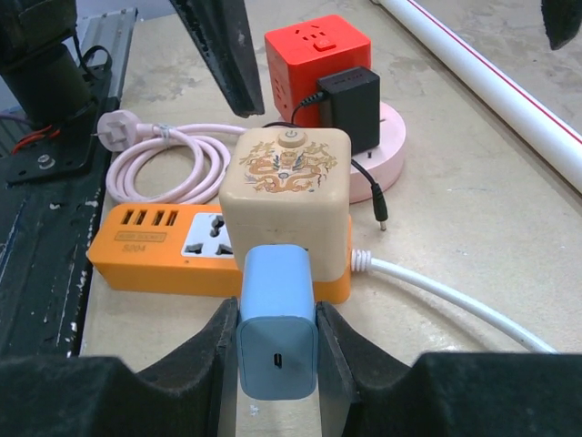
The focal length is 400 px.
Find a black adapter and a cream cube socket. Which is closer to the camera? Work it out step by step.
Black adapter: at (349, 86), depth ≈ 23.7 cm
Cream cube socket: at (285, 190), depth ≈ 16.6 cm
Comparison: 16.6 < 23.7
Answer: cream cube socket
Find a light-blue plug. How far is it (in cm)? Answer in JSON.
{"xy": [276, 332], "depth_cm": 9.5}
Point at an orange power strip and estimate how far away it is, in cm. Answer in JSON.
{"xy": [158, 252], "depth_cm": 23.2}
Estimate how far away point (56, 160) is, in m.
0.342
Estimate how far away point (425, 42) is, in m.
0.410
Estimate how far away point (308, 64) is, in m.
0.249
